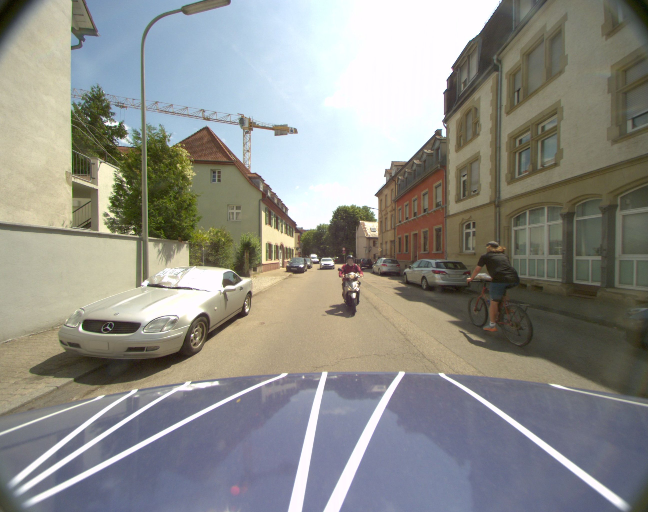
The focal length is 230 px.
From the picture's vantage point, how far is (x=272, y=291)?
36.5 feet

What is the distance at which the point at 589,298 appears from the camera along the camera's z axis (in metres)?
7.62

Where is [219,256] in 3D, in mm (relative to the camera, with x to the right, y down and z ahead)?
(-5204, -104, 11227)

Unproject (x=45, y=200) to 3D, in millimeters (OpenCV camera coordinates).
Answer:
(-8167, -1694, 6654)

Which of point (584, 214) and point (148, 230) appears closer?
point (148, 230)

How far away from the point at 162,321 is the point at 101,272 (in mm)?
3588

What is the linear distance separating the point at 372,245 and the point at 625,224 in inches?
1602

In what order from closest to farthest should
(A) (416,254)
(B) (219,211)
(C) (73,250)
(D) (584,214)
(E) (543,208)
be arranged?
(C) (73,250) → (D) (584,214) → (E) (543,208) → (B) (219,211) → (A) (416,254)

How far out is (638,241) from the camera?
6.53 meters

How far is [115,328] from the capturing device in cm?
306

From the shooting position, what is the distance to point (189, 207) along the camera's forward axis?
27.9ft

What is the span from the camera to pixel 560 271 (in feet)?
28.1

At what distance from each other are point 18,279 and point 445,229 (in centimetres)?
1881

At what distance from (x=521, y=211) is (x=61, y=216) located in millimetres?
17097

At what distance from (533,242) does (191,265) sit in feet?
48.4

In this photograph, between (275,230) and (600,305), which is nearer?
(600,305)

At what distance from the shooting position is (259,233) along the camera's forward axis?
20.2 m

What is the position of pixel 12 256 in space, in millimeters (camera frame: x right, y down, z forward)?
(-5287, -35, 3843)

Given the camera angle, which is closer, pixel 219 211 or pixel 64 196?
pixel 64 196

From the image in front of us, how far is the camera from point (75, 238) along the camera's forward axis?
15.7ft

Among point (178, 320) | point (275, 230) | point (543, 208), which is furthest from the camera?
point (275, 230)

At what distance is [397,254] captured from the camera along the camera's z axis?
27.3 metres

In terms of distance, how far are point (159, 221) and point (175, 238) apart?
2.38ft
